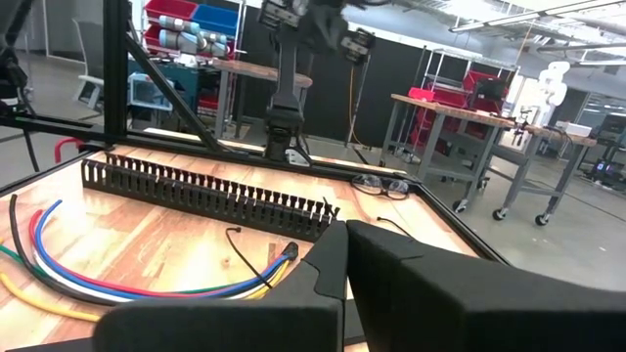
Seen from the camera, the point at x=232, y=275 lies at a depth of 37.2 cm.
The photo places the point at x=439, y=261 at a depth of 6.3 cm.
Relative to the camera, the point at x=394, y=164 sits at a depth of 425.4 cm.
The actual distance between the point at x=439, y=261 and the point at x=452, y=85 is close to 550.1 cm.
Comparing the point at x=106, y=324 with the point at x=189, y=78, the nearer to the camera is the point at x=106, y=324.
From the viewpoint of this photo, the point at x=452, y=85 is 491.8 cm away.
